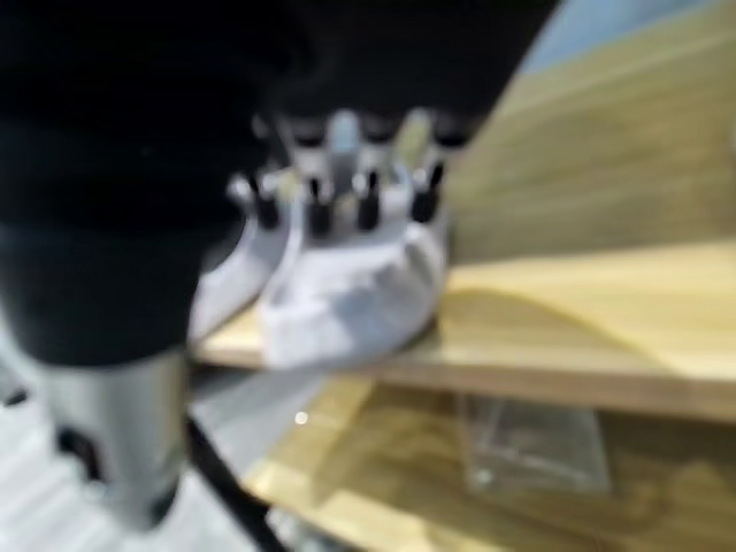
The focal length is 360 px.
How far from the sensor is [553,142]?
0.246 m

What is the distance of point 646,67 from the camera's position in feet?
0.810

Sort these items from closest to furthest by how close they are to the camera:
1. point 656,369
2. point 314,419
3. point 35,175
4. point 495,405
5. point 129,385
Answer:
point 35,175, point 129,385, point 656,369, point 495,405, point 314,419

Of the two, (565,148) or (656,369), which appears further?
(565,148)

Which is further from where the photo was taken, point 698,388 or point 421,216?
point 421,216

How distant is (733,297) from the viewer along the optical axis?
11.4cm

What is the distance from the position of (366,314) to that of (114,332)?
10.0 centimetres

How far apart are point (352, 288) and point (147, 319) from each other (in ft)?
0.321

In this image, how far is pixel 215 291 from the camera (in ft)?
0.843

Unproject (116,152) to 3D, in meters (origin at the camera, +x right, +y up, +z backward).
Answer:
(-0.033, 0.020, -0.051)

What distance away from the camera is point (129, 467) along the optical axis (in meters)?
0.093

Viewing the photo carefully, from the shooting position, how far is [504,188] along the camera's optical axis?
0.238 meters

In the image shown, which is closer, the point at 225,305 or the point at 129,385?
the point at 129,385

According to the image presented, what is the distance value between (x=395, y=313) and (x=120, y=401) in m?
0.104

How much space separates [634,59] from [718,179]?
0.167 m

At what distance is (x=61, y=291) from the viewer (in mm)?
62

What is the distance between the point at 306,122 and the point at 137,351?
0.065m

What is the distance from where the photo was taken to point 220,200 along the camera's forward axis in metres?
0.064

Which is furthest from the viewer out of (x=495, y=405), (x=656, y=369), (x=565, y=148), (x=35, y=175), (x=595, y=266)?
(x=495, y=405)

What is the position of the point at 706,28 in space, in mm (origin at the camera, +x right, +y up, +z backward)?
(243, 181, -239)

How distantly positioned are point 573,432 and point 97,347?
13.43 inches

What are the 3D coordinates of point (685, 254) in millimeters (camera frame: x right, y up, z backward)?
(126, 15, -136)

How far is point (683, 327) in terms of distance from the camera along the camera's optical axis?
0.112 metres
